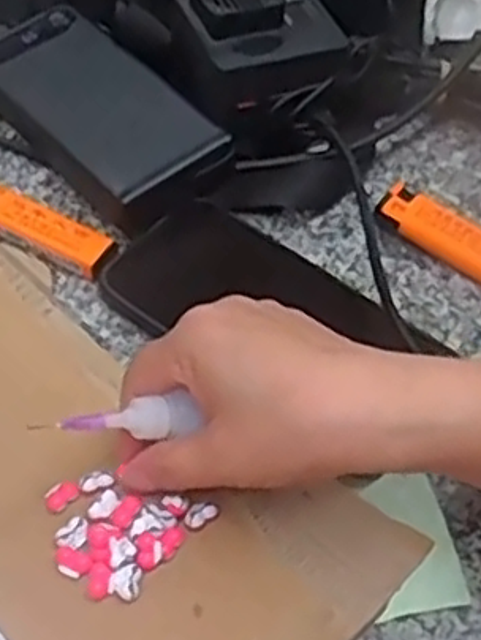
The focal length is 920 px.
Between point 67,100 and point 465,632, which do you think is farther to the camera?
point 67,100

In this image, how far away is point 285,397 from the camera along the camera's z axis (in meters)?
0.32

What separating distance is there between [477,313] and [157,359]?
0.602ft

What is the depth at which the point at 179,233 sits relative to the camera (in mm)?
470

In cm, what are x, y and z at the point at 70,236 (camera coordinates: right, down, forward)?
(-8.4, -4.1, 45.9)

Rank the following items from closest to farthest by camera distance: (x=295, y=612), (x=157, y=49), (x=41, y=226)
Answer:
(x=295, y=612), (x=41, y=226), (x=157, y=49)

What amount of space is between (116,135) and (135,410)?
181 mm

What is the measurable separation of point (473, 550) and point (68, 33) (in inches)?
13.83

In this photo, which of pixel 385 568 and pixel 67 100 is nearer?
pixel 385 568

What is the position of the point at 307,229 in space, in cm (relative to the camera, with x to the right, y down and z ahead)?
(3.4, -4.5, 48.6)

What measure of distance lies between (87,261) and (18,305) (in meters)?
0.04

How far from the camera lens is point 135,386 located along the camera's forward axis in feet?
1.18

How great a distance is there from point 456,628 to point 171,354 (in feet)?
0.51

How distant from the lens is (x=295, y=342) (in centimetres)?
33.3

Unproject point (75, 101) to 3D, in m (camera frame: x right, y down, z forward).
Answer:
(-0.087, -0.114, 0.496)

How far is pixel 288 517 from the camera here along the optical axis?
378 mm

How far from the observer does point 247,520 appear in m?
0.38

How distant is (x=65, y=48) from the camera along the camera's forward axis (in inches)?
20.60

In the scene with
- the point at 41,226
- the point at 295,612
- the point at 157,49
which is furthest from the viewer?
the point at 157,49

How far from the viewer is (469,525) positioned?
1.262ft

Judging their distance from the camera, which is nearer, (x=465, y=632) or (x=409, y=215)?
(x=465, y=632)

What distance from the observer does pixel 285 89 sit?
490 millimetres

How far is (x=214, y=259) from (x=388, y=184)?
0.11m
